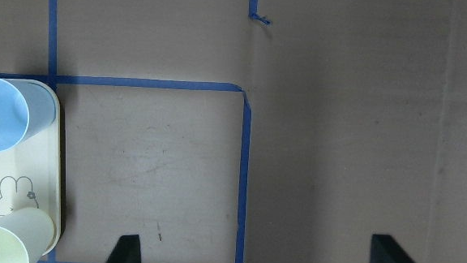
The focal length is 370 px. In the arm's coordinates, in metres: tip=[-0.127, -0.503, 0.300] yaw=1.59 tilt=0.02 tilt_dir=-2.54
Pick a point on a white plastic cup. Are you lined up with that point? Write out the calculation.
White plastic cup: pixel (6, 247)
Going straight down, the gripper lands at: (242, 131)
Error right in the image ≈ -0.289 m
Error up in the image ≈ -0.137 m
Image right, in the arm's axes = (cos(yaw), sin(yaw)) = (cos(1.59), sin(1.59)) = (-0.019, 1.000)
Image up, in the arm's axes = (-sin(yaw), cos(yaw)) = (-1.000, -0.019)
Move = error right × image right + error up × image up = -0.289 × (-0.019, 1.000) + (-0.137) × (-1.000, -0.019) = (0.142, -0.286) m
Target = tip + move = (-0.127, -0.503) + (0.142, -0.286) = (0.015, -0.789) m
Distance to move = √(0.142² + (-0.286)²) = 0.319 m
Lined up (within 0.02 m)? 0.319 ≥ 0.02, so no
